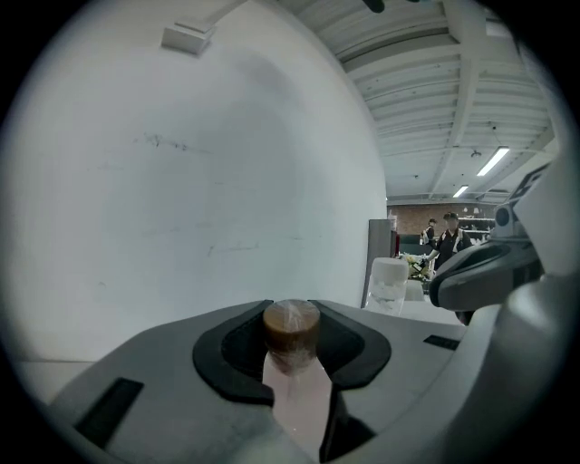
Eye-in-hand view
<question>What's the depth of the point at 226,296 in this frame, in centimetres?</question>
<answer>20.5cm</answer>
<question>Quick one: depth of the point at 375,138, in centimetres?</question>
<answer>135.3cm</answer>
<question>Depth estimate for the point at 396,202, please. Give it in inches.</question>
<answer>213.4in</answer>
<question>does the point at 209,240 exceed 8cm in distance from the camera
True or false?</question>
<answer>true</answer>
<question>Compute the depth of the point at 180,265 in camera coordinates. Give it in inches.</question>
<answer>6.2in</answer>
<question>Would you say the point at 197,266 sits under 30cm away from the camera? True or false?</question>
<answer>true</answer>
